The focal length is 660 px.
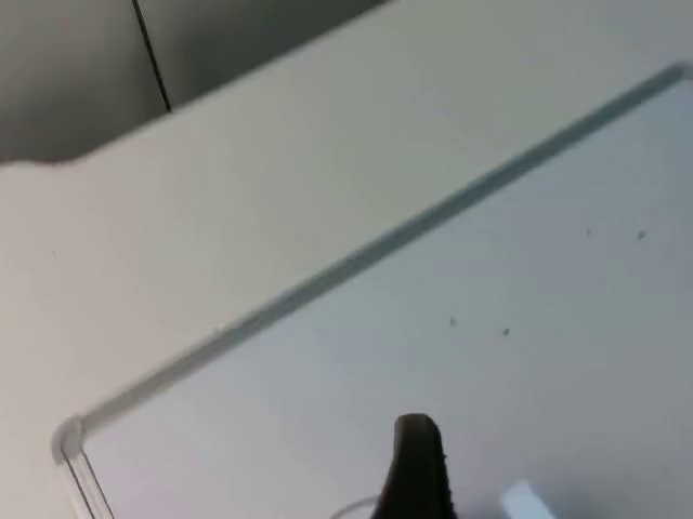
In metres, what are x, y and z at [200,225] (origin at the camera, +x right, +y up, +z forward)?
(-0.117, 0.036, 0.520)

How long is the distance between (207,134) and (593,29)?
36.7 centimetres

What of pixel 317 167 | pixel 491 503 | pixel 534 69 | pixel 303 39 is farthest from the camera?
pixel 303 39

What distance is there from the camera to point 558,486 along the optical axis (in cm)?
42.6

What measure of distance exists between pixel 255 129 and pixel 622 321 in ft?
1.076

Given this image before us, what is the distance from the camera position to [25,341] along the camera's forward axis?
0.475 meters

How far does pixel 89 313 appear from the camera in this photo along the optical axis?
0.486 m

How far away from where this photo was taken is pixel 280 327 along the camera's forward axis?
475 mm

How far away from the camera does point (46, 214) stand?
1.722 ft

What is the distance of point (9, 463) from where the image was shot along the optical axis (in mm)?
436

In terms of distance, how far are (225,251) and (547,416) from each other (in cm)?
26.1

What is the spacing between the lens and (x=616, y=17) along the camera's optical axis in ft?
2.059

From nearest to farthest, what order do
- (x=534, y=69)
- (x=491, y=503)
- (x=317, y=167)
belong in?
(x=491, y=503) < (x=317, y=167) < (x=534, y=69)

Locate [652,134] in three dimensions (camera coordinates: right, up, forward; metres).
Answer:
(0.252, 0.114, 0.559)

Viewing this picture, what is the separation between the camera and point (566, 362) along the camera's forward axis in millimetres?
464

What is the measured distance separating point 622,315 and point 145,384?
0.339 meters

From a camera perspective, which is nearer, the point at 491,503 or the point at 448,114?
the point at 491,503

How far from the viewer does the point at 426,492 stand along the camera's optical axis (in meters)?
0.085

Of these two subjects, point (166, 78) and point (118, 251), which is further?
point (166, 78)

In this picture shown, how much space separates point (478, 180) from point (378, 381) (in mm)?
190

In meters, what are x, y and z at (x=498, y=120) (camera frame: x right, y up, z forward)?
(0.127, 0.129, 0.569)

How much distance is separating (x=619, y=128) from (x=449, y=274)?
0.206 m

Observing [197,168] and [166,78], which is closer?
[197,168]
